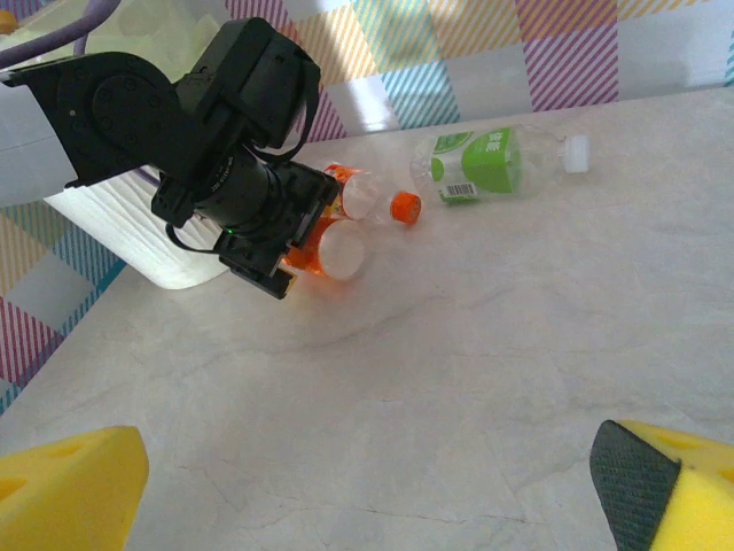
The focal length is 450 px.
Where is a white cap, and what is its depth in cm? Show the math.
Pixel: (577, 154)
Endpoints: (576, 136), (576, 172)
Apparent size = 172 - 136 = 36 px
True size ~ 3.2 cm
Distance from the camera = focal length * true size / apparent size = 450 * 3.2 / 36 = 40.0 cm
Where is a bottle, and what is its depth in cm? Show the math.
Pixel: (462, 167)
Endpoints: (411, 172), (588, 152)
Apparent size = sqrt((588 - 411)**2 + (172 - 152)**2) = 178 px
True size ~ 16.0 cm
Distance from the camera = focal length * true size / apparent size = 450 * 16.0 / 178 = 40.4 cm
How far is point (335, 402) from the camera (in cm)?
37.3
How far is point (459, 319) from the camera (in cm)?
37.6
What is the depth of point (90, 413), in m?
0.496
